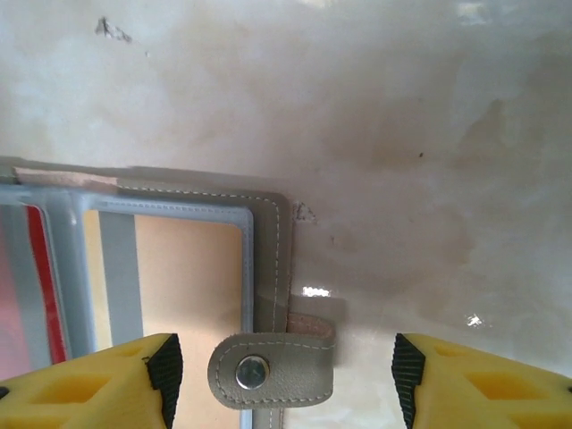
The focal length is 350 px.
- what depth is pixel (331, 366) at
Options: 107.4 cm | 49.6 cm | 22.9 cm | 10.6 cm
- 10.6 cm
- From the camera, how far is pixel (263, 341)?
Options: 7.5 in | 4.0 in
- 4.0 in
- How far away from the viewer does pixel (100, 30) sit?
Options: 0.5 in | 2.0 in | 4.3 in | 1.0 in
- 4.3 in
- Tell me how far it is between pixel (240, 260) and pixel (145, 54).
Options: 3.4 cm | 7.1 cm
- 7.1 cm
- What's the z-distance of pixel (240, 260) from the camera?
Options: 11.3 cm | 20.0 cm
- 11.3 cm
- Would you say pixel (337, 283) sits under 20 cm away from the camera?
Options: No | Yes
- Yes
